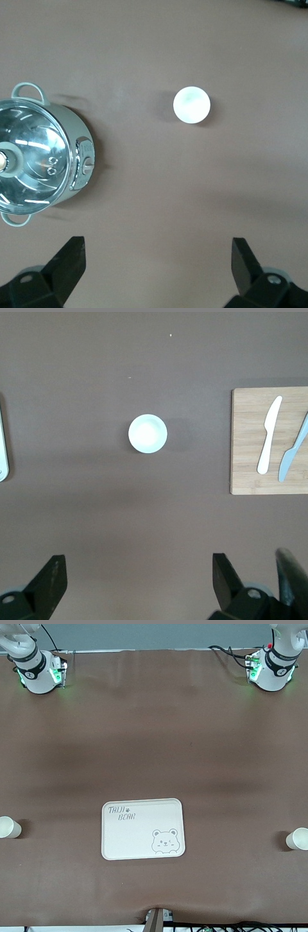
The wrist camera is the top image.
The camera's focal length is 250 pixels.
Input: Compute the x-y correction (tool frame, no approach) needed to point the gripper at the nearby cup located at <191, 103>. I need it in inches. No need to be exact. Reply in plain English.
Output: 2 inches to the right and 6 inches up, then it's aligned.
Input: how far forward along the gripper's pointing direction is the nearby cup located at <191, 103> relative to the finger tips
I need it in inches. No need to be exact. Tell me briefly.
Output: 15 inches from the fingertips.
